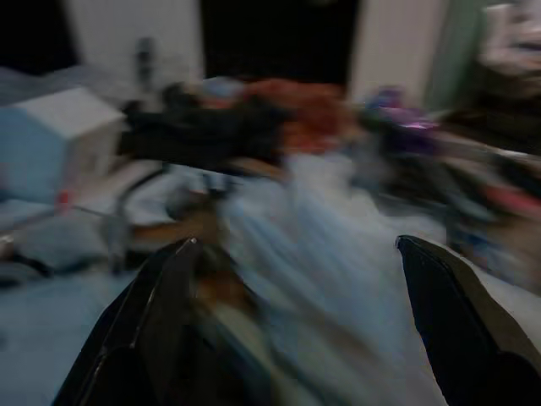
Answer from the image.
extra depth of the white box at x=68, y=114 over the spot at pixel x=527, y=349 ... 0.214 m
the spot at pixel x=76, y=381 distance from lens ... 0.061 m
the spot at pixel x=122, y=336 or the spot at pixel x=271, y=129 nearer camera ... the spot at pixel x=122, y=336
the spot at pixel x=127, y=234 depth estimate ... 0.221 m
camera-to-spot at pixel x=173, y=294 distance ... 0.087 m
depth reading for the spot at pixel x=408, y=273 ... 0.102 m
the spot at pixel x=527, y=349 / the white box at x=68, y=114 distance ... 0.319 m
